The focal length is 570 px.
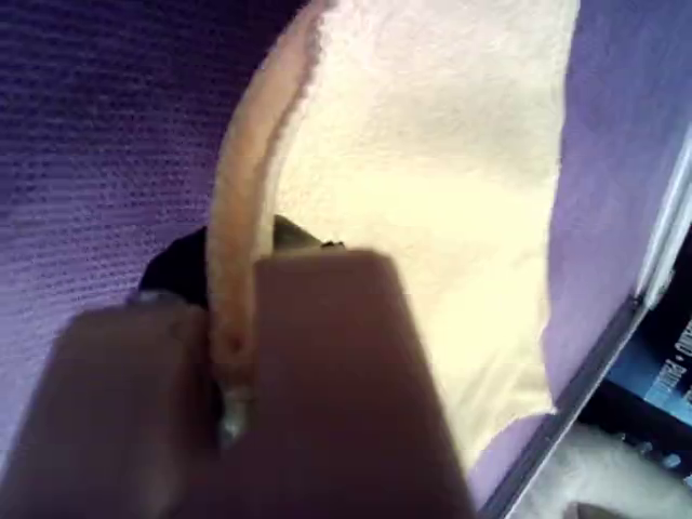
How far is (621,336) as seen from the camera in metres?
0.621

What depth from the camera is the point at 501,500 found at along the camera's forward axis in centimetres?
54.9

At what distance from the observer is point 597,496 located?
792mm

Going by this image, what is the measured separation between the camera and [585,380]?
0.602 meters

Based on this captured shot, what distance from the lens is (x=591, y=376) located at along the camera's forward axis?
60.4 centimetres

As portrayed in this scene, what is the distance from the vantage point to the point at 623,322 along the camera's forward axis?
2.056 ft

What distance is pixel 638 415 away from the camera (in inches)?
36.97

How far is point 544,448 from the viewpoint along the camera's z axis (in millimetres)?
574
